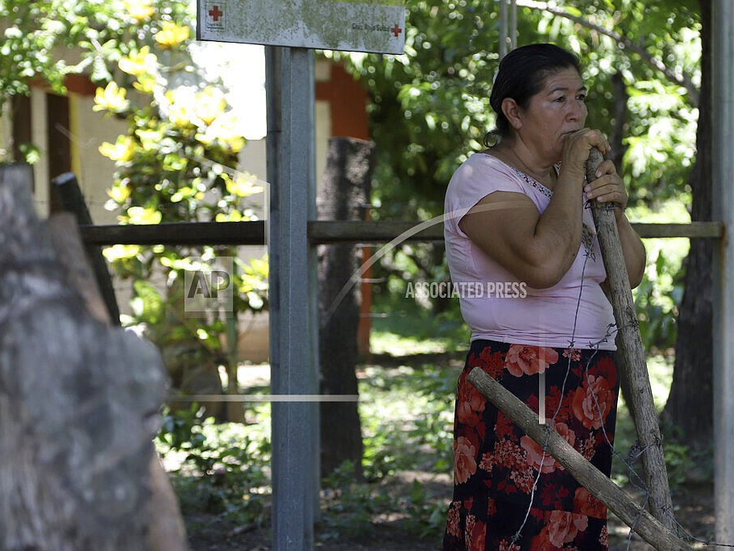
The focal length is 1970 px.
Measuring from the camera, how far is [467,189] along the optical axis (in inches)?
169

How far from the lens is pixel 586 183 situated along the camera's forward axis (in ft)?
14.0

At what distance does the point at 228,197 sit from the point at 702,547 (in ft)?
9.61

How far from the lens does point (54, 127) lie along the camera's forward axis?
45.5 feet

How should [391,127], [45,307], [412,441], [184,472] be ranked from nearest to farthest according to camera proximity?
1. [45,307]
2. [184,472]
3. [412,441]
4. [391,127]

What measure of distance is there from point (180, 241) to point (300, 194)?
68 centimetres

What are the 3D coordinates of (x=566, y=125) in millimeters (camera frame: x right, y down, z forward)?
(452, -339, 4452)

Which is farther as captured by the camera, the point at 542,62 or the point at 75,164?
the point at 75,164

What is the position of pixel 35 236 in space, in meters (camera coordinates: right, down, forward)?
(-0.34, -0.04, 2.02)

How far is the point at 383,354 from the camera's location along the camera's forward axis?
532 inches

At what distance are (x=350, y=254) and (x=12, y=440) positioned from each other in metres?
6.96

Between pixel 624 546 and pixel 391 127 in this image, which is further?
pixel 391 127

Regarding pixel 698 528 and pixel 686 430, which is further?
pixel 686 430

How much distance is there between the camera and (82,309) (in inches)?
78.8

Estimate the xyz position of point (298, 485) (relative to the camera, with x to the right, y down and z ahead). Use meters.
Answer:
(-0.18, 0.54, 5.06)

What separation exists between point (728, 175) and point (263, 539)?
8.86 ft

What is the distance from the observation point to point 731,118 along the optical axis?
579 centimetres

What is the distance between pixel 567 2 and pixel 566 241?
5875mm

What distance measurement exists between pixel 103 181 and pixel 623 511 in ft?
22.3

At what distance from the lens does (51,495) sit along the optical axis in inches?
76.2

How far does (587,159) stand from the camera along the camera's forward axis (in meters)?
4.24

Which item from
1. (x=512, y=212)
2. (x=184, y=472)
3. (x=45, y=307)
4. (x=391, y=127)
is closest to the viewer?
(x=45, y=307)

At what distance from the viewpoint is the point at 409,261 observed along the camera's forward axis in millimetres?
12002
